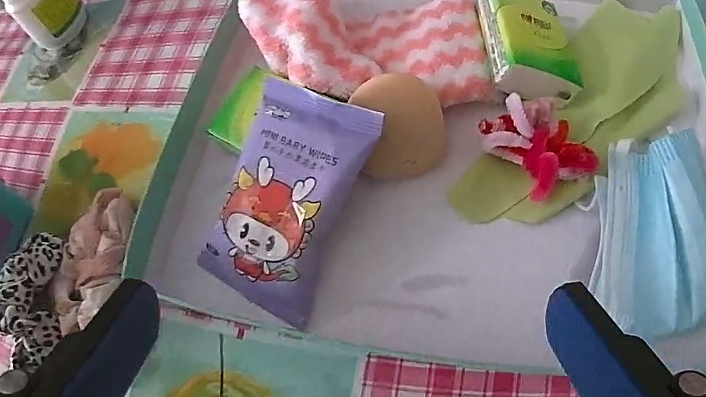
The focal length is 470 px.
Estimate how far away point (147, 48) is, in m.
0.323
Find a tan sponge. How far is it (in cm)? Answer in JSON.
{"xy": [405, 124], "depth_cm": 21.1}
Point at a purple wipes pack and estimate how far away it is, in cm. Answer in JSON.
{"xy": [284, 196], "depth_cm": 20.0}
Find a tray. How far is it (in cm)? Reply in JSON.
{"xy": [159, 189], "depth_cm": 22.6}
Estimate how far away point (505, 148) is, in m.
0.205
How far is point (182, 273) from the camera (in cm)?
22.4
